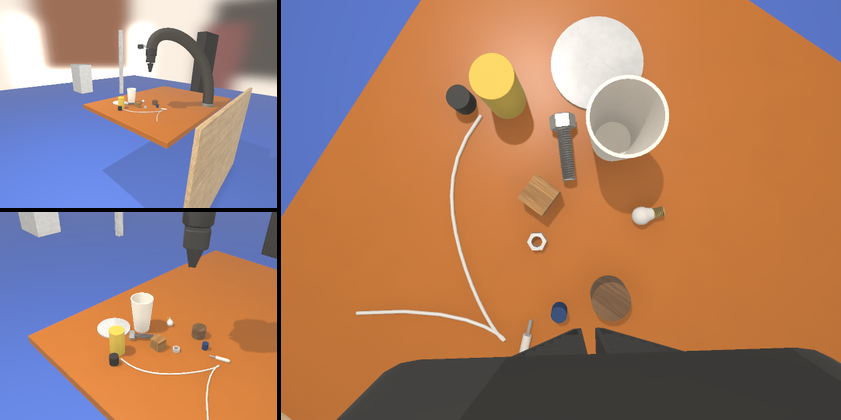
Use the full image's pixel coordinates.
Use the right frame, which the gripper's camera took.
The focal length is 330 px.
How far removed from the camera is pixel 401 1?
1.002 metres

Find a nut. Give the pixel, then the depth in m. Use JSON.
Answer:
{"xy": [533, 245], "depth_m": 0.376}

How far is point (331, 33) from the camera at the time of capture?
3.326ft

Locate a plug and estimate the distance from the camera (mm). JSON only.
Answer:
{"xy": [526, 339], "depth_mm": 378}

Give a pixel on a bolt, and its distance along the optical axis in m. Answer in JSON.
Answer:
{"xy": [564, 143], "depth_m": 0.361}

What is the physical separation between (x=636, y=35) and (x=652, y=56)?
0.030 metres

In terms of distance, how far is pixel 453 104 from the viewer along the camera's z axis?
0.356m

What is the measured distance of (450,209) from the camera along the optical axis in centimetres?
38.7

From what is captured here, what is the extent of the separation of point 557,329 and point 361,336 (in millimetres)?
234

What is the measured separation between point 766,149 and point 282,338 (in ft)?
2.001

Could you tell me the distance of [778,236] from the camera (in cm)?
37.2

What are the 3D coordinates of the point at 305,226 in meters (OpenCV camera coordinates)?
(-0.306, 0.020, 0.395)

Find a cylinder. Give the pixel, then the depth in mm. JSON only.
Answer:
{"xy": [610, 298], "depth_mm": 349}

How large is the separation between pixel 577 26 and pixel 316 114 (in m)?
1.020

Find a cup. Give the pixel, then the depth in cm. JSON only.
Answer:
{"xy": [626, 118], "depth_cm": 34.8}

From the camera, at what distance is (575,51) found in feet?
1.216

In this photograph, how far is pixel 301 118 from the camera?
102.6 cm

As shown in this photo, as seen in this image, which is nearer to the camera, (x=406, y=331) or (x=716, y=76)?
(x=716, y=76)

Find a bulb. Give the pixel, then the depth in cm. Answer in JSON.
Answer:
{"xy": [647, 214], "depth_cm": 35.8}

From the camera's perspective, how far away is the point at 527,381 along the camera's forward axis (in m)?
0.068

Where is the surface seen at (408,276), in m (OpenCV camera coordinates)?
(-0.181, 0.079, 0.391)
